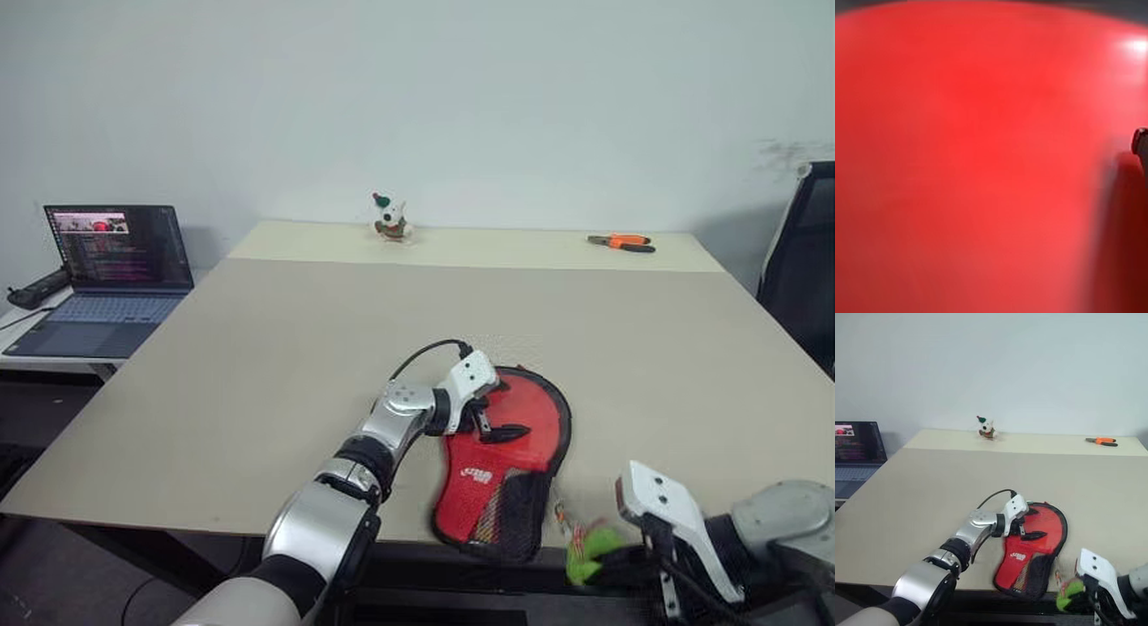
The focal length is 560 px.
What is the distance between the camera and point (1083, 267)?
0.102 m

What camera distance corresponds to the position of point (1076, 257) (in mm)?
103

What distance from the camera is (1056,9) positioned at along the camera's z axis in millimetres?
133

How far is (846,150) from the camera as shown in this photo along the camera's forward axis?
0.105 metres

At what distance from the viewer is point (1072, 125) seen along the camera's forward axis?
116 mm

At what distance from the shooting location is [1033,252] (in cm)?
10.2

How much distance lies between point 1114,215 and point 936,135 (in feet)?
0.117

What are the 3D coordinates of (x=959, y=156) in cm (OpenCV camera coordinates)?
(-0.7, 0.0, 10.7)

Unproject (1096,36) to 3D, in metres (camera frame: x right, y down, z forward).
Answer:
(0.023, -0.027, 0.129)

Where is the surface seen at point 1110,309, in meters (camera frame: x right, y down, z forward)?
(0.019, 0.025, 0.098)

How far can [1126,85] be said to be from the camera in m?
0.123

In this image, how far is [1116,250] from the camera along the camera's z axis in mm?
103

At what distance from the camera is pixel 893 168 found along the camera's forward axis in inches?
4.05
